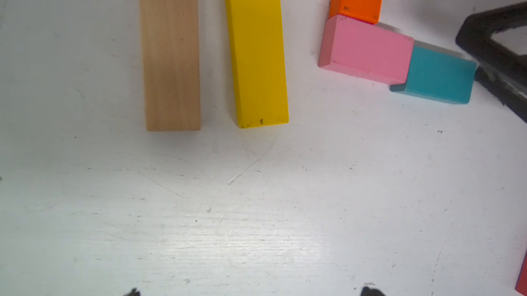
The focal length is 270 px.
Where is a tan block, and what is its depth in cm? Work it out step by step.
Location: (169, 36)
Opposite edges: (140, 34), (198, 31)
Size in pixels = √((198 − 140)² + (34 − 31)²) = 58 px
Actual size ≈ 2.9 cm
Distance from the camera = focal length × actual size ÷ size in pixels = 270 × 2.9 ÷ 58 = 13.5 cm
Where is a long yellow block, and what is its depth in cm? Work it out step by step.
Location: (255, 37)
Opposite edges: (229, 39), (282, 34)
Size in pixels = √((282 − 229)² + (39 − 34)²) = 53 px
Actual size ≈ 3.0 cm
Distance from the camera = focal length × actual size ÷ size in pixels = 270 × 3.0 ÷ 53 = 15.3 cm
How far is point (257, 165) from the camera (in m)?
0.170
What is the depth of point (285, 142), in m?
0.172
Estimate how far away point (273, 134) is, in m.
0.170
